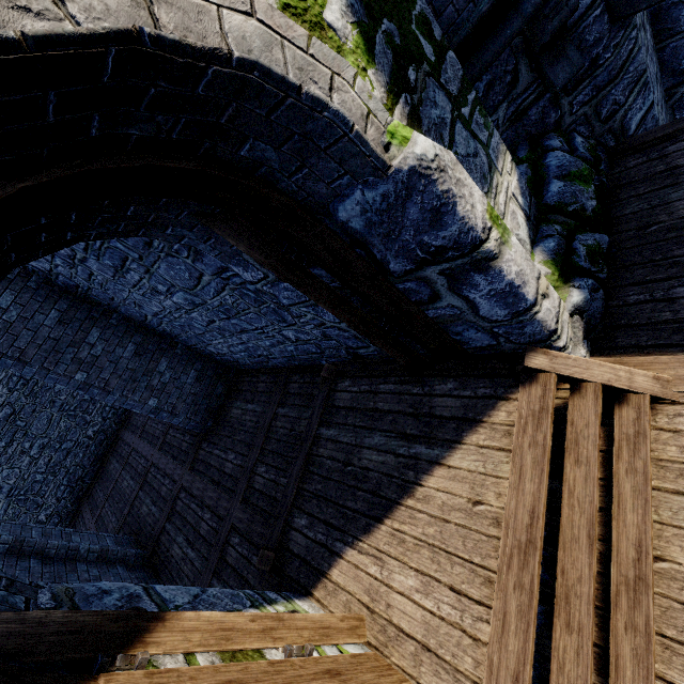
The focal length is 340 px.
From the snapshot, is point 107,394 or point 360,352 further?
point 107,394

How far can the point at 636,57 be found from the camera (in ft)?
13.0

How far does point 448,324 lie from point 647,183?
9.22 feet

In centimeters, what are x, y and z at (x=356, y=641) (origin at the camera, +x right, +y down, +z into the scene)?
(12, 253, 289)

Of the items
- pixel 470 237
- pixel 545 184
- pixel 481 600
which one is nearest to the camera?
pixel 470 237

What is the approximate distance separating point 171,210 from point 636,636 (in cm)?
423

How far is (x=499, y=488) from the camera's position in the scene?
9.20 feet

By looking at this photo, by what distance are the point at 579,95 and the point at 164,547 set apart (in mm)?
10571

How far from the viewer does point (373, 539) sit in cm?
340

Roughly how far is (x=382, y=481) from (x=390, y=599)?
3.29 ft

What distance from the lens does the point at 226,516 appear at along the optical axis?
20.8 ft

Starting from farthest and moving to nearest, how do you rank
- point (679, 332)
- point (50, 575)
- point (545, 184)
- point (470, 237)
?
point (50, 575), point (545, 184), point (679, 332), point (470, 237)

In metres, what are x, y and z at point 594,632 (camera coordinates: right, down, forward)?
(1.80, 2.06, 2.43)

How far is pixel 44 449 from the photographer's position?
14.3m

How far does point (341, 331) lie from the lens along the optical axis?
13.3 feet

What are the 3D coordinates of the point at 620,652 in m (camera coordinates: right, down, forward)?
(1.81, 2.02, 2.22)

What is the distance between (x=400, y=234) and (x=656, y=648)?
3152mm

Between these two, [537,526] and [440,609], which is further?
[440,609]

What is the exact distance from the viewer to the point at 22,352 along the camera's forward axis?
6574mm

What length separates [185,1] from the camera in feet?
3.71

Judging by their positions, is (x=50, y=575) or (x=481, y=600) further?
(x=50, y=575)

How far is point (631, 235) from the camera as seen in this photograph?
11.6 feet

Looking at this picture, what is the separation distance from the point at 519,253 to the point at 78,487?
19158mm
